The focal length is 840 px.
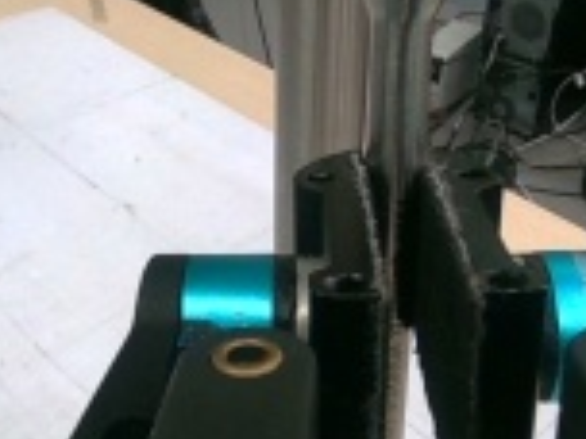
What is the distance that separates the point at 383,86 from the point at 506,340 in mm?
34

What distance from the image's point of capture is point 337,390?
0.269ft

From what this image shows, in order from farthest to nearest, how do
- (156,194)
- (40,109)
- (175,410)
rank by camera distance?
(40,109)
(156,194)
(175,410)

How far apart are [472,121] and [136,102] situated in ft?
4.774

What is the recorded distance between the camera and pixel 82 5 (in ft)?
2.690

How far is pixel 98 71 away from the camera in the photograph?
68.1 cm

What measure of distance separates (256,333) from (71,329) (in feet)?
1.261

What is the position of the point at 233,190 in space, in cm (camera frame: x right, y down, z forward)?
(-3.8, -1.9, 54.1)

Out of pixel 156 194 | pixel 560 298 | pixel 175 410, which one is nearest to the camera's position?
pixel 175 410

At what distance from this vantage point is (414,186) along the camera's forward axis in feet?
0.344

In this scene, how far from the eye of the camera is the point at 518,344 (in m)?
0.079

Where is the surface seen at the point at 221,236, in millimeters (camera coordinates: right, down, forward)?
(-42, 10, 501)

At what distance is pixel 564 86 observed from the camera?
1.843 m

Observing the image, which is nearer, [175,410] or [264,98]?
[175,410]

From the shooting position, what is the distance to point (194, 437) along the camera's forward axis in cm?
6.1

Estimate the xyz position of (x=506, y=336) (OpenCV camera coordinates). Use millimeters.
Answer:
(20, 11, 78)

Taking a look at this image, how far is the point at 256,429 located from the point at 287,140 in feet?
0.373

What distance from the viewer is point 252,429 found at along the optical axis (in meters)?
0.061

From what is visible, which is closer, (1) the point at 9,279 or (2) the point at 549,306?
(2) the point at 549,306

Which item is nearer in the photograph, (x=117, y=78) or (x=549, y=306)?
(x=549, y=306)

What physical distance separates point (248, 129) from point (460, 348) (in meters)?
0.529

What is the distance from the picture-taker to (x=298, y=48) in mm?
158

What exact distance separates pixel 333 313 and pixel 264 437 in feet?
0.070
